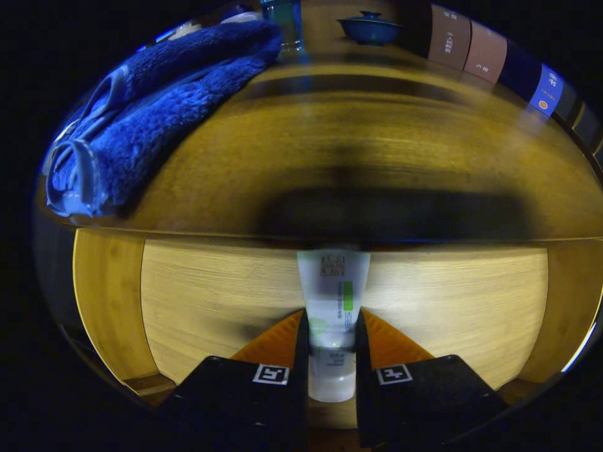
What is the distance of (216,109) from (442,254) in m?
0.19

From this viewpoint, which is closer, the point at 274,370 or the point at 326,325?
the point at 274,370

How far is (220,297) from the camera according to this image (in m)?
0.17

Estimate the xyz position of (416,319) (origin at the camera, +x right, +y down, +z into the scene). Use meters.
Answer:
(0.089, 0.086, 0.130)

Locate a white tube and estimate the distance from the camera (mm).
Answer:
(333,295), 110 mm

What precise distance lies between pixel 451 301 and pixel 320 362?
4.73 inches

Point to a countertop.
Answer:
(330, 144)

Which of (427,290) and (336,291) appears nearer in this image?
(336,291)

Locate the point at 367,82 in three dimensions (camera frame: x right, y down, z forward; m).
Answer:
(0.025, -0.073, 0.065)

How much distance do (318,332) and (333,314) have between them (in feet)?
0.06

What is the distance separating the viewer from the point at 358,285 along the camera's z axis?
10.8cm

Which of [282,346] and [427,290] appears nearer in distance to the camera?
[282,346]

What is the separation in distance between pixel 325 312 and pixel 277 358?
0.153 feet

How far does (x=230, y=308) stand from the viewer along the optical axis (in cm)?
16.3

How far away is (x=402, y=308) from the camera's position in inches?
5.33

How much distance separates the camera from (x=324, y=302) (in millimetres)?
111

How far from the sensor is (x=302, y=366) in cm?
7.0

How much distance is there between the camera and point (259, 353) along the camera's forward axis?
3.10 inches

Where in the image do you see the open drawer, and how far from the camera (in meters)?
(210, 301), 0.168 meters

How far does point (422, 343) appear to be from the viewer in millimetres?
121
